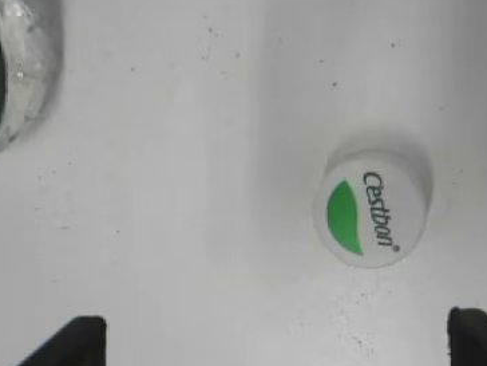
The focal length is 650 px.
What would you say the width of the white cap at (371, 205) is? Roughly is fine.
I'd estimate 0.03 m.

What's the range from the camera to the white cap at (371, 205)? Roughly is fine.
0.17 m, roughly.

